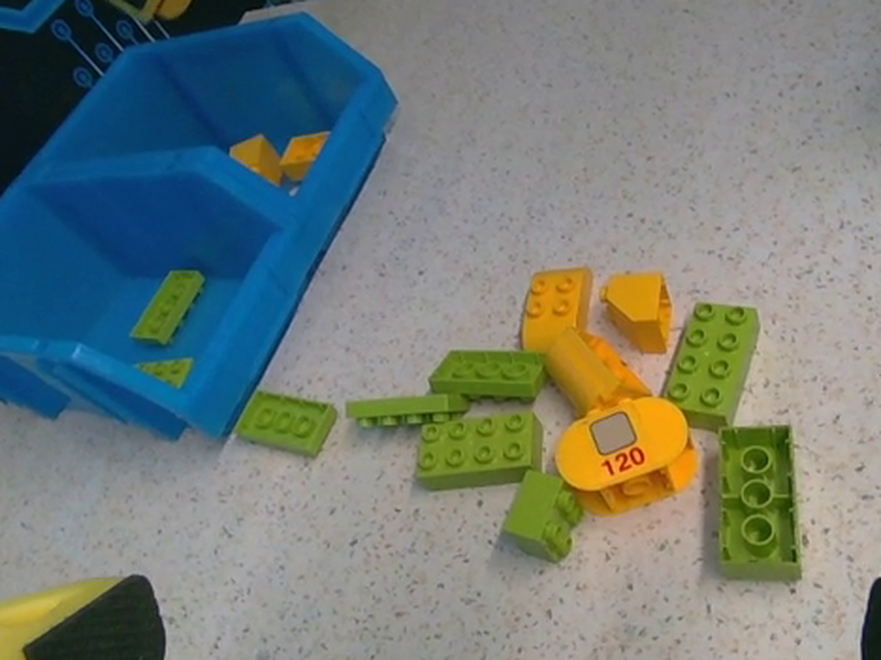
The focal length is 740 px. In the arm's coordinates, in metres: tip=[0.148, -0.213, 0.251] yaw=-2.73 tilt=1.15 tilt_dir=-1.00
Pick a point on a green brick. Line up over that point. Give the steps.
Green brick: at (473, 450)
Going straight down, the gripper lands: below the image
Error right in the image: about -0.100 m
Error up in the image: about 0.161 m
Image right, in the arm's axes = (cos(yaw), sin(yaw)) = (cos(-2.73), sin(-2.73)) = (-0.916, -0.400)
Image up, in the arm's axes = (-sin(yaw), cos(yaw)) = (0.400, -0.916)
Move = error right * image right + error up * image up = -0.100 * (-0.916, -0.400) + 0.161 * (0.400, -0.916) = (0.156, -0.107) m
New position = tip + move = (0.148, -0.213) + (0.156, -0.107) = (0.304, -0.320) m
Length of the move = sqrt(0.156^2 + (-0.107)^2) = 0.189 m
Already lined up (within 0.02 m)? 0.189 >= 0.02, so no
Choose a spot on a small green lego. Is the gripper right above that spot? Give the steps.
Small green lego: at (712, 360)
Going straight down, the gripper lands: below the image
Error right in the image: about 0.026 m
Error up in the image: about 0.187 m
Image right, in the arm's axes = (cos(yaw), sin(yaw)) = (cos(-2.73), sin(-2.73)) = (-0.916, -0.400)
Image up, in the arm's axes = (-sin(yaw), cos(yaw)) = (0.400, -0.916)
Move = error right * image right + error up * image up = 0.026 * (-0.916, -0.400) + 0.187 * (0.400, -0.916) = (0.051, -0.182) m
New position = tip + move = (0.148, -0.213) + (0.051, -0.182) = (0.199, -0.395) m
Length of the move = sqrt(0.051^2 + (-0.182)^2) = 0.189 m
Lined up (within 0.02 m)? 0.189 >= 0.02, so no
